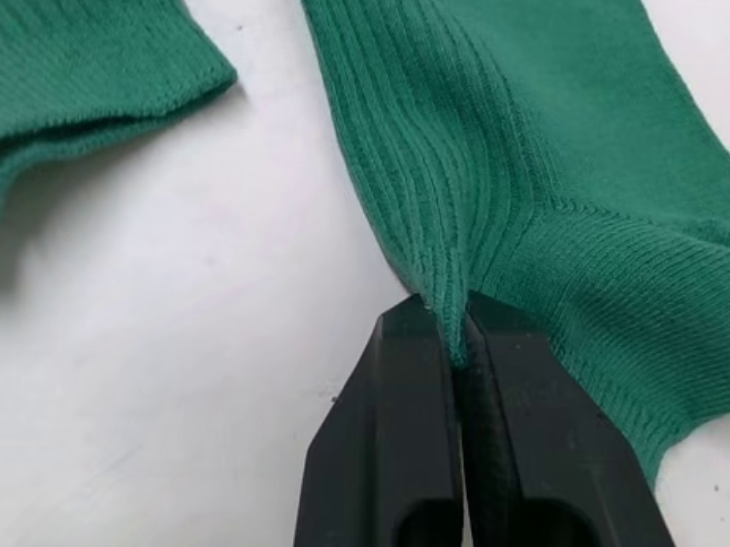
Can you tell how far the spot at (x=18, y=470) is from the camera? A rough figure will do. 0.10 m
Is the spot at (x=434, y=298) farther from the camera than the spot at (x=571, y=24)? No
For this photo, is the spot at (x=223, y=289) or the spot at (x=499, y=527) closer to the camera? The spot at (x=499, y=527)
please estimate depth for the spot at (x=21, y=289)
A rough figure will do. 0.10 m
